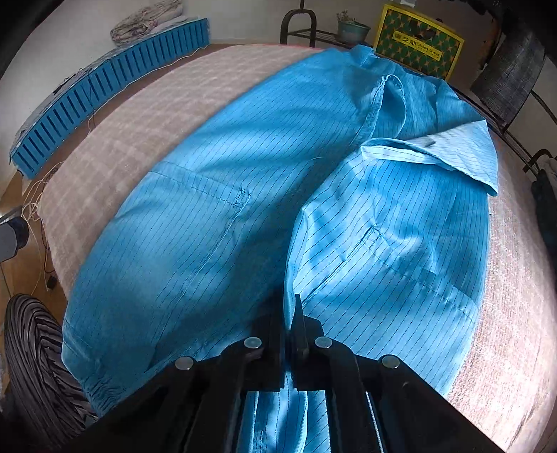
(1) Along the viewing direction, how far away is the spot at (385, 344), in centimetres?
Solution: About 10.3 centimetres from the camera.
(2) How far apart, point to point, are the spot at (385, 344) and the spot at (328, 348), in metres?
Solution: Straight line: 0.059 metres.
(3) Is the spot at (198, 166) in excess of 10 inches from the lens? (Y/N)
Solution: N
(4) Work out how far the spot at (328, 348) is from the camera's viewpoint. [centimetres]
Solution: Roughly 7.2 centimetres.
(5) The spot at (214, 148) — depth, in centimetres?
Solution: I'd say 17.3 centimetres.
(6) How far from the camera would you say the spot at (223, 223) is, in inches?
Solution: The spot at (223, 223) sits about 5.8 inches away.
